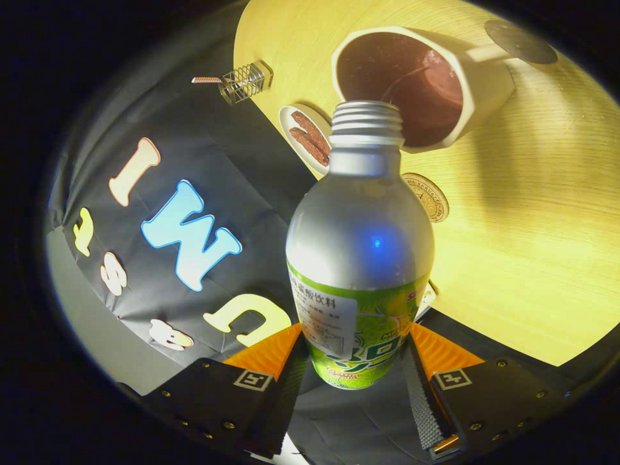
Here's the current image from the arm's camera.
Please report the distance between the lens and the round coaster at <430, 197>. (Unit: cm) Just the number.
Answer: 27.1
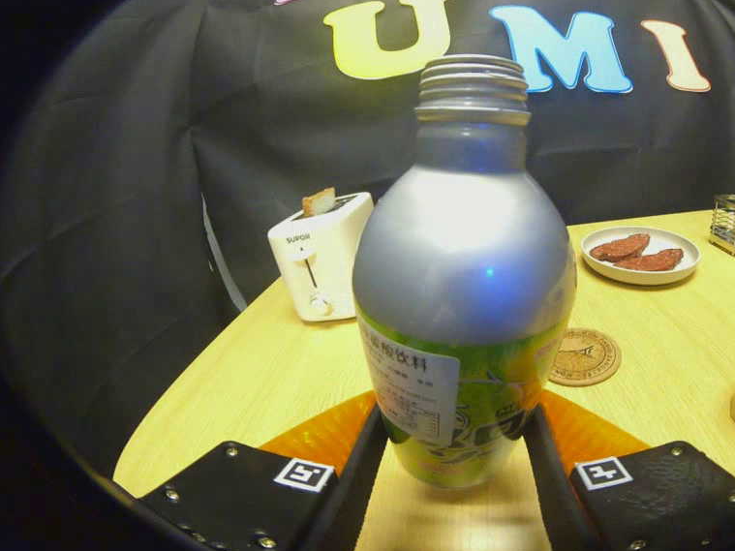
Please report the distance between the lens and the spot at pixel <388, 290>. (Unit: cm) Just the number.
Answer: 7.5
